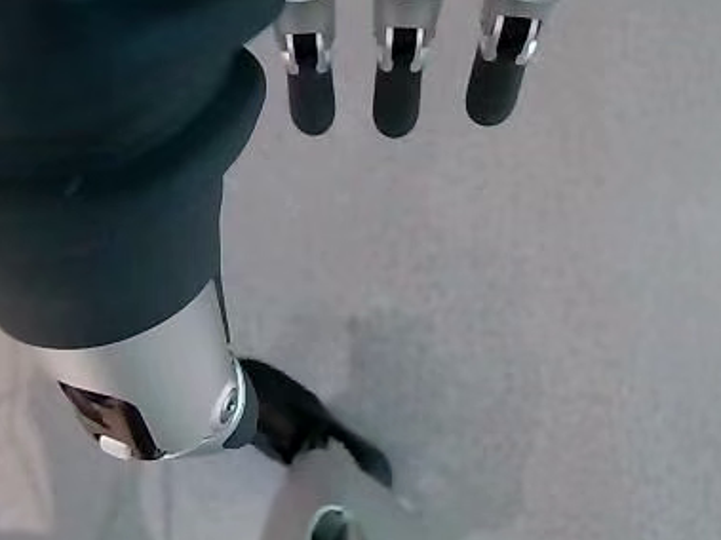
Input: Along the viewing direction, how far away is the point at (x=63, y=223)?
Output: I'd estimate 86 mm.
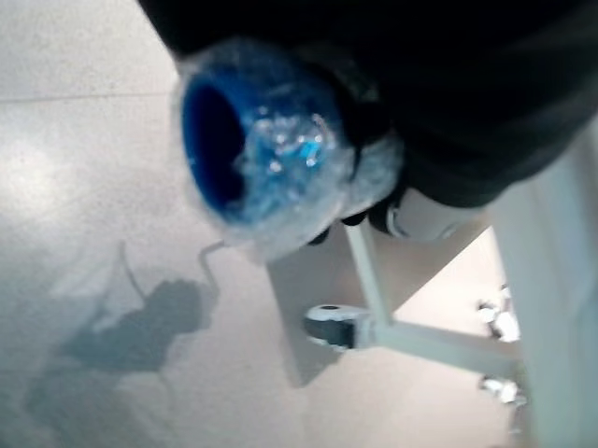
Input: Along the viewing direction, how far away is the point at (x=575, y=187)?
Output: I'd estimate 212 mm.
